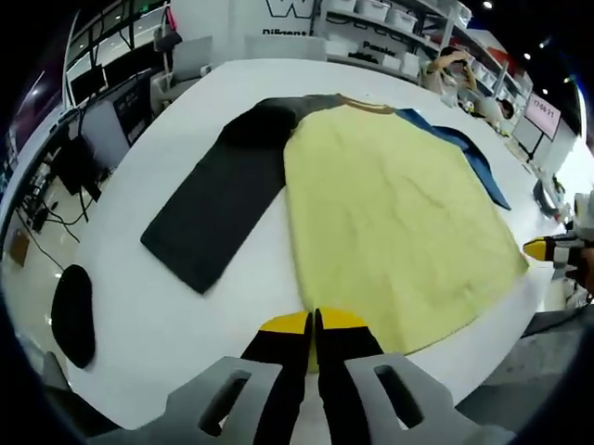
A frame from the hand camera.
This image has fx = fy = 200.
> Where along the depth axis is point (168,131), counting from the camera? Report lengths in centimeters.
It's about 24.7 centimeters away.
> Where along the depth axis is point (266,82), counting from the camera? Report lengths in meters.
It's roughly 0.406 meters from the lens.
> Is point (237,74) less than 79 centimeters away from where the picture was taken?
yep
